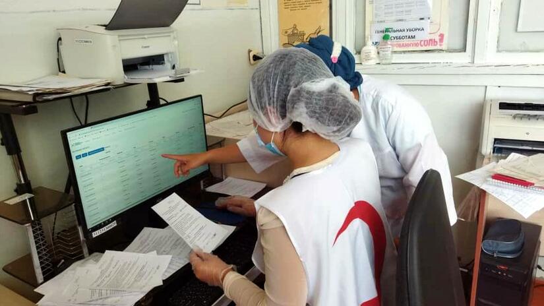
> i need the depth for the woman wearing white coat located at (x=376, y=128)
169 cm
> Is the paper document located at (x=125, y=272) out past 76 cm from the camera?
yep
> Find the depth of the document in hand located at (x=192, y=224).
164 cm
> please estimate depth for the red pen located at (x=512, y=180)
177 cm
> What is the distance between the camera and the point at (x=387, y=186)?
178 cm
